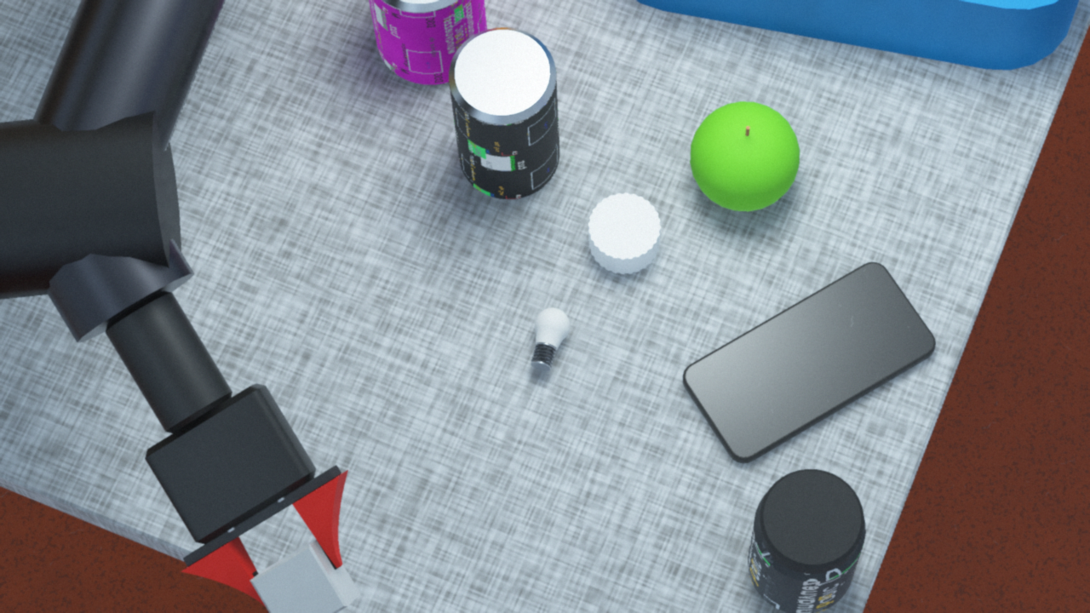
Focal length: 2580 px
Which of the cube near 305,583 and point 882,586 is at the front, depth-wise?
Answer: cube near 305,583
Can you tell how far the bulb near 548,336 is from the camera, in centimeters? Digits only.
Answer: 162
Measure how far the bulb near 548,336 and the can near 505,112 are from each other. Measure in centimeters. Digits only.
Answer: 15
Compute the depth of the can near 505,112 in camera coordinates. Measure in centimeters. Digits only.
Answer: 156
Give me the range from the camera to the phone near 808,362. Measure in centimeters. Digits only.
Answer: 162
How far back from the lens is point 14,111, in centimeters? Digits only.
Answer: 171
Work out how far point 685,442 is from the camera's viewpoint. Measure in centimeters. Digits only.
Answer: 161
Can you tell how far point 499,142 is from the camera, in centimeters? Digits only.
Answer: 159
